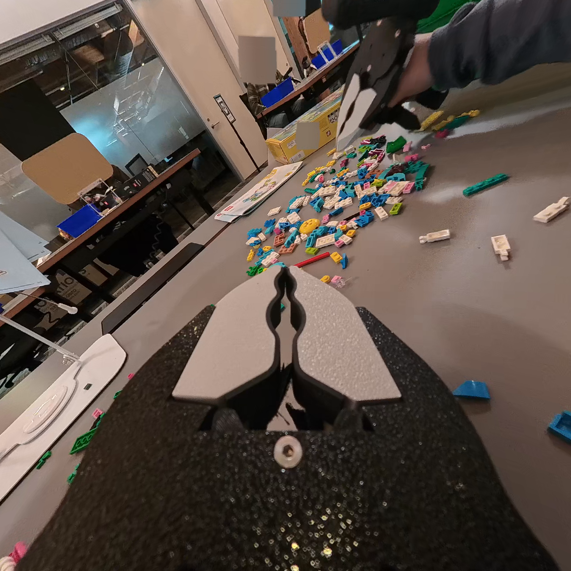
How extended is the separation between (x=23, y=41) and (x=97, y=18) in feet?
2.72

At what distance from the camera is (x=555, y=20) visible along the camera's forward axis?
21.2 centimetres

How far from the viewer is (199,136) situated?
3678mm

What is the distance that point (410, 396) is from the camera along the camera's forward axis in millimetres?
64

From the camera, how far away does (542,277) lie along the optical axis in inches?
5.72

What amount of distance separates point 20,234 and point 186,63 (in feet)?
14.43

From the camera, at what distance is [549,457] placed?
0.322 feet

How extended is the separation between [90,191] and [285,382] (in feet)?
5.82

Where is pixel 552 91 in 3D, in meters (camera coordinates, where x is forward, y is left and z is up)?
(0.269, -0.301, 0.219)

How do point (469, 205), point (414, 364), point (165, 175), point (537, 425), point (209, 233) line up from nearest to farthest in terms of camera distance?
point (414, 364)
point (537, 425)
point (469, 205)
point (209, 233)
point (165, 175)

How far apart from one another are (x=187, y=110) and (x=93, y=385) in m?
4.32

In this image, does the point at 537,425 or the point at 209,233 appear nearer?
the point at 537,425

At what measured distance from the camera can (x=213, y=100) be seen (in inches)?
144.65

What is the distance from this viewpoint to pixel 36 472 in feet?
0.86

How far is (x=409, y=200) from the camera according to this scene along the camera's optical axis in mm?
264

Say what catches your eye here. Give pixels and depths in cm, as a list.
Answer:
- white flat stand (62,401): 32.9 cm
- long teal plate (485,184): 21.8 cm
- grey table (432,308): 16.7 cm

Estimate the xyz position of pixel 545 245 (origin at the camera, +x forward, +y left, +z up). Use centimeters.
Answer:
(15.8, -17.1, 2.7)
